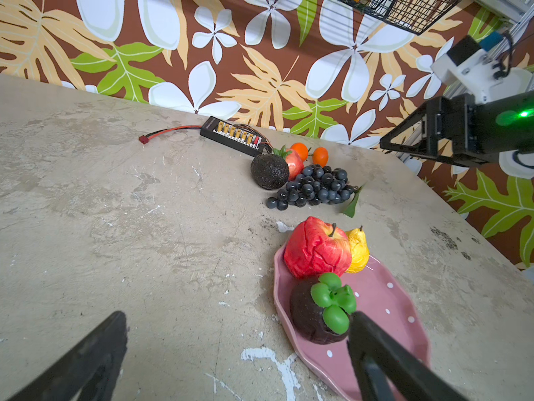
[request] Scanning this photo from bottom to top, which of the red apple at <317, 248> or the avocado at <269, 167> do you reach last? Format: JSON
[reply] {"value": "the avocado"}
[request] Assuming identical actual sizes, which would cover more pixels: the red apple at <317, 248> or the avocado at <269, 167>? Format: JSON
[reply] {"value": "the red apple"}
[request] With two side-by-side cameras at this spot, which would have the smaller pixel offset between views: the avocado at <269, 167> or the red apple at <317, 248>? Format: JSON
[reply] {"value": "the avocado"}
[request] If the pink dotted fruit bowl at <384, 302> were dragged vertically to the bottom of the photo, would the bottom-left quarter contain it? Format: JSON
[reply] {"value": "no"}
